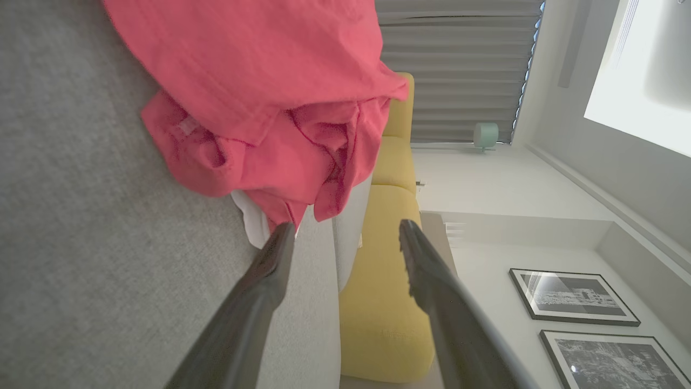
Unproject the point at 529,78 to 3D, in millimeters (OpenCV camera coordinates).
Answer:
(2306, -1603, 3219)

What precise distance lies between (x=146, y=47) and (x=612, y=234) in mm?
2784

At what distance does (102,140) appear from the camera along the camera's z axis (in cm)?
9.0

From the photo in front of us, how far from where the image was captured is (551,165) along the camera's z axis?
2.917 metres

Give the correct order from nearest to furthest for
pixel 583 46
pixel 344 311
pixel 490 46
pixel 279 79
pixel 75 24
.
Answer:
1. pixel 75 24
2. pixel 279 79
3. pixel 344 311
4. pixel 583 46
5. pixel 490 46

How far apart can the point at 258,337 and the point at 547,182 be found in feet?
10.461

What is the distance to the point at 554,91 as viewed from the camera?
3.106 meters

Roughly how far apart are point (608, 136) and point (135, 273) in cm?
338.1

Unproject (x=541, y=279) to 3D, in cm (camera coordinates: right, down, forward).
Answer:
(133.2, 49.6, 176.1)

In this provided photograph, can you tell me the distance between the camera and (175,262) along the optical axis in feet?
0.410

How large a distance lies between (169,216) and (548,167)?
3.652m

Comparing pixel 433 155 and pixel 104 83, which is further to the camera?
pixel 433 155

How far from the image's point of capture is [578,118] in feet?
8.864

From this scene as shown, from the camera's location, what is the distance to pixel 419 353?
34.45 inches

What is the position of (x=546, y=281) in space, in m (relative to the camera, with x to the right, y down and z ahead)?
(1.356, 0.509, 1.741)

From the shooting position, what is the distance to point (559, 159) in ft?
9.740

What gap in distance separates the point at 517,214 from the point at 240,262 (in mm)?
2332

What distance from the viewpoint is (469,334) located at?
60mm

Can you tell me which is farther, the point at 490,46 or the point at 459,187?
the point at 490,46

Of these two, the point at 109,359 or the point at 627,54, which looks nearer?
the point at 109,359

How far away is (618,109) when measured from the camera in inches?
85.72

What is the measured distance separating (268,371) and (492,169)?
3186 millimetres

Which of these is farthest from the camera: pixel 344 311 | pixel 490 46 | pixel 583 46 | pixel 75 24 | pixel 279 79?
pixel 490 46
